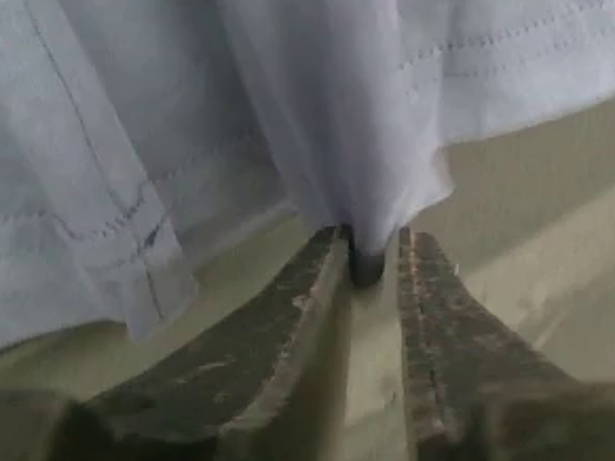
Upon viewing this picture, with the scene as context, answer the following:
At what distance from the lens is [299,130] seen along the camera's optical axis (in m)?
0.156

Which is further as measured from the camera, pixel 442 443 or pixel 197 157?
pixel 197 157

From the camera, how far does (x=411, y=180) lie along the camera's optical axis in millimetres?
164

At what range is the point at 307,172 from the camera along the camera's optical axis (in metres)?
0.161

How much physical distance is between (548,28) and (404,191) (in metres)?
0.049

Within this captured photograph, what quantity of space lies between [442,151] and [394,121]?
3.4 centimetres

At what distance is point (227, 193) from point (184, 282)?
0.019 metres

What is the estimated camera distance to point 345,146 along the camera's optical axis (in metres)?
0.155

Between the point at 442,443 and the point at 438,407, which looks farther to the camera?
the point at 438,407

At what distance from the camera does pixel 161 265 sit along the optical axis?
6.39 inches

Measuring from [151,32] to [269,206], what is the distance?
0.143 ft

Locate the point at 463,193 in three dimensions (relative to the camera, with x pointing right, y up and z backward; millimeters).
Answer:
(37, 9, -194)

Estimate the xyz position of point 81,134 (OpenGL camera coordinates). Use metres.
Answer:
(-0.038, 0.017, -0.145)

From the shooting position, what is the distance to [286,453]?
8.0 cm

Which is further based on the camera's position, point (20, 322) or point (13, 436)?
point (20, 322)

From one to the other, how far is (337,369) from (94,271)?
0.170 ft

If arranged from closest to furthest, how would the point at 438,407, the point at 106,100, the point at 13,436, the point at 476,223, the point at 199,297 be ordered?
the point at 13,436 < the point at 438,407 < the point at 106,100 < the point at 199,297 < the point at 476,223

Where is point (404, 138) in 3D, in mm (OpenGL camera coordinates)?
(19, 18, -159)

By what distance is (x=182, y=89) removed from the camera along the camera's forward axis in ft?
0.504

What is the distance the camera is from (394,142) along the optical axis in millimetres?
154

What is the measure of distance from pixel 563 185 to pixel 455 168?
0.118ft

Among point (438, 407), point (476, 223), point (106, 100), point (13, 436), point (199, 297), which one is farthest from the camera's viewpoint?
point (476, 223)

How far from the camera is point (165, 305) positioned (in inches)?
6.61
